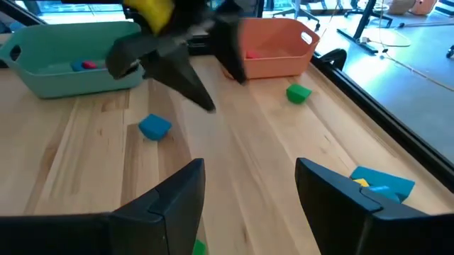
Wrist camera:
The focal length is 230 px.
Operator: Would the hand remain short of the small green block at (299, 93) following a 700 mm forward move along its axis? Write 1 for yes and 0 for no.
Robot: 0
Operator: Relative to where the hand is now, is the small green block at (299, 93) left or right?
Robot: Right
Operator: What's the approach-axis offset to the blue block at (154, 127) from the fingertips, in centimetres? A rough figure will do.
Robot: 21 cm
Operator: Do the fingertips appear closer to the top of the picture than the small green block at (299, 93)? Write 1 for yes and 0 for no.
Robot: 0
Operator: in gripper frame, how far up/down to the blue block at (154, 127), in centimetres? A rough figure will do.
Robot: 6 cm down
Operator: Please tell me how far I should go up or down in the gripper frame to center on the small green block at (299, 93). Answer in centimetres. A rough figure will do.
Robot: 3 cm down
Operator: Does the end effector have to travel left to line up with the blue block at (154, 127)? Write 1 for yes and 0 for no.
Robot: 1
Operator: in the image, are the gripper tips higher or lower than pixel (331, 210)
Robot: Higher
